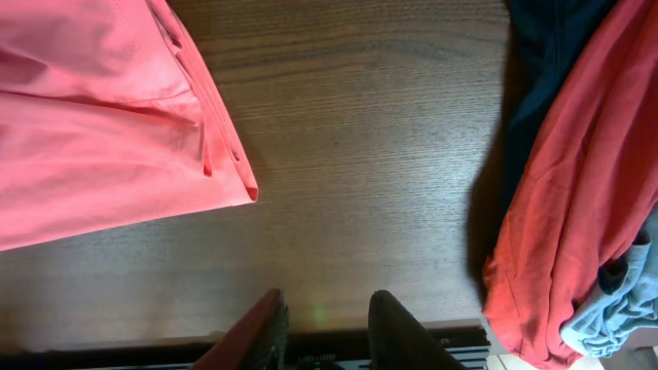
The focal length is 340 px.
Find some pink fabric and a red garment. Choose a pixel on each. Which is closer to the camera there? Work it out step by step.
Pink fabric: pixel (121, 153), depth ~ 25.2 cm
Red garment: pixel (586, 196), depth ~ 22.5 cm
Compare the depths: 22.5 < 25.2
Answer: red garment
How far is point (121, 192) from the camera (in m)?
0.278
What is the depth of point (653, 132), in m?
0.199
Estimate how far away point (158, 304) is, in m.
0.369
